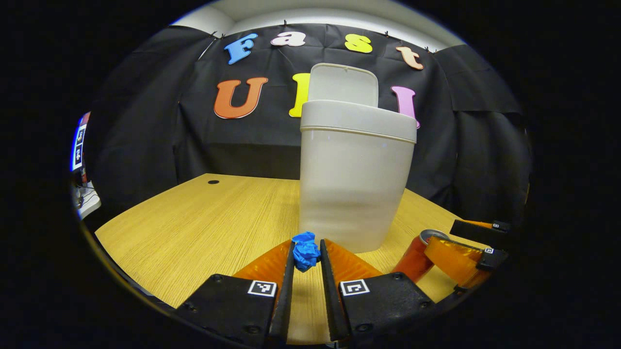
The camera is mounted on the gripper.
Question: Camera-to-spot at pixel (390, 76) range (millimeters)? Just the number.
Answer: 602

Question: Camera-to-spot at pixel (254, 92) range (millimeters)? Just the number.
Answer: 634

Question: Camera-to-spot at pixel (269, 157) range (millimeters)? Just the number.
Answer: 707

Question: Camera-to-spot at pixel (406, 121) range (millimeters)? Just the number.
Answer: 181

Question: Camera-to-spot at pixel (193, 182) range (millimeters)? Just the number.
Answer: 529

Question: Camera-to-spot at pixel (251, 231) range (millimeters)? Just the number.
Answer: 295

